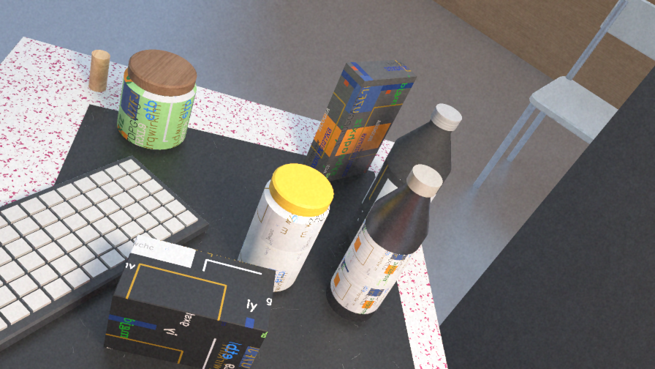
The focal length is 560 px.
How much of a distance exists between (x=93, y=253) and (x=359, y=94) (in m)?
0.337

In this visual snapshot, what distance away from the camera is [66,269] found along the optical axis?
0.504 meters

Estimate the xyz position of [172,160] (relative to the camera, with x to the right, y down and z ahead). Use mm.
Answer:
(-191, -29, 682)

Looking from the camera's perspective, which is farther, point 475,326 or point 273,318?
point 475,326

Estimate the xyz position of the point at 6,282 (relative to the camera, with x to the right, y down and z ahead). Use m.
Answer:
(-0.275, 0.084, 0.477)

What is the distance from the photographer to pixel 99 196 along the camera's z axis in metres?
0.578

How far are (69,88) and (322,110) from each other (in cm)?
168.3

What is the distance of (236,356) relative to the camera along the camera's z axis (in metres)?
0.484

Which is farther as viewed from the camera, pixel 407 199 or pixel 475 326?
pixel 475 326

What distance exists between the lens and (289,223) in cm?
51.6

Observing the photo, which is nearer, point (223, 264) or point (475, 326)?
point (223, 264)

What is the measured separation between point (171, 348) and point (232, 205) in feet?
0.716

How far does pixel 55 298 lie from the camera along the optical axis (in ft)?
1.575

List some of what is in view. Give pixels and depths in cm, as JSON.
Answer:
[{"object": "box", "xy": [359, 117], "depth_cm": 69.1}, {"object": "jar", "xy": [287, 222], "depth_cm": 51.5}, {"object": "bottle", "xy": [384, 246], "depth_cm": 52.6}]

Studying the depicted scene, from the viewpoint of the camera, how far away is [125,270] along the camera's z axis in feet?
1.488

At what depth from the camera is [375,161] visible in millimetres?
837

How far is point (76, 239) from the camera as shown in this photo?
0.531 meters

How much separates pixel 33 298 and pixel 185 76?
297mm
